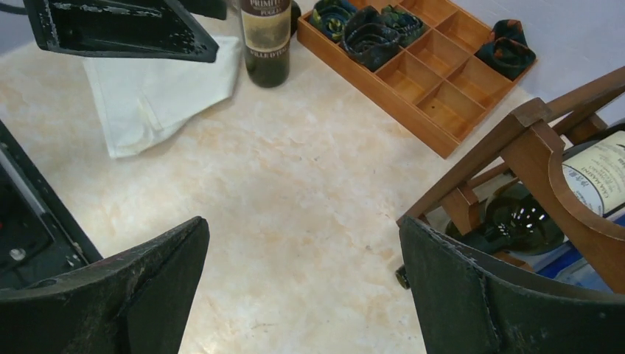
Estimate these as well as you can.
The gripper tips — how far from the bottle located at <265, 14>? Roughly is fine. Don't use digits.

three hundred fifty-three millimetres

